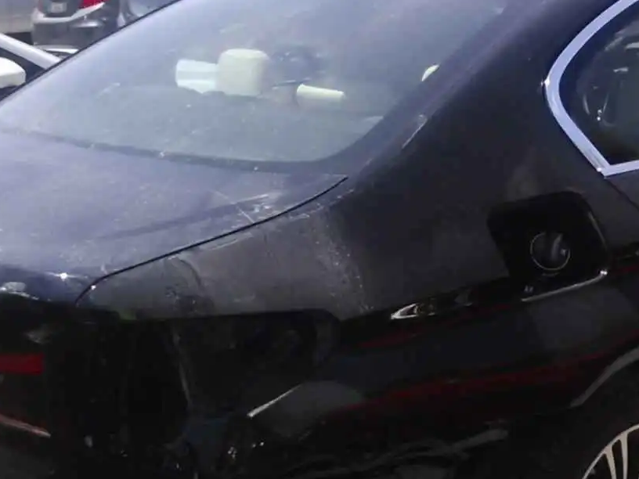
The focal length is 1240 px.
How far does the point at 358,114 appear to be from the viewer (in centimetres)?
263

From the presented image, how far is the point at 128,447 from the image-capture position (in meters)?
2.14

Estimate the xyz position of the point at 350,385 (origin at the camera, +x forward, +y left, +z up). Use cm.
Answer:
(218, -5, -26)

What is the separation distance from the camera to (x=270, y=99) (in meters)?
2.85

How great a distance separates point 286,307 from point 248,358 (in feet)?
0.37

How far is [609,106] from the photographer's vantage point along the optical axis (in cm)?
279

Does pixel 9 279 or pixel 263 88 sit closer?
pixel 9 279

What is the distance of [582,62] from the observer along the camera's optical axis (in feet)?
9.09

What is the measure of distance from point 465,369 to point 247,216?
497mm

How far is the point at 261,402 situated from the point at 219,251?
278 millimetres

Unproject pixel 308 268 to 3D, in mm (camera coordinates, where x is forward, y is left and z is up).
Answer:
(2214, 18, -53)

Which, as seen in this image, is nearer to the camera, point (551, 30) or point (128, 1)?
point (551, 30)

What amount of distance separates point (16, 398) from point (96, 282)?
11.7 inches

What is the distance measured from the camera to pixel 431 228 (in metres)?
2.36

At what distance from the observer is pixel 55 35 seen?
486 inches

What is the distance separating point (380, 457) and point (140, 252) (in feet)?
1.83

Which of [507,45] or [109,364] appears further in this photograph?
[507,45]

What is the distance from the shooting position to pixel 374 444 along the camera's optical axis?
2.21 metres

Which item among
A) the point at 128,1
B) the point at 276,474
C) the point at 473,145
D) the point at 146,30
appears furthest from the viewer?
the point at 128,1

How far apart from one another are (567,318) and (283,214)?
63 centimetres

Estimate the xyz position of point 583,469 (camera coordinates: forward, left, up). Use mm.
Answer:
(2514, -547, -478)

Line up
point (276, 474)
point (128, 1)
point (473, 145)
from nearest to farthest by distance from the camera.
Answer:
point (276, 474) < point (473, 145) < point (128, 1)

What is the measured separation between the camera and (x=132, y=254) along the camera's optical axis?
7.22 feet
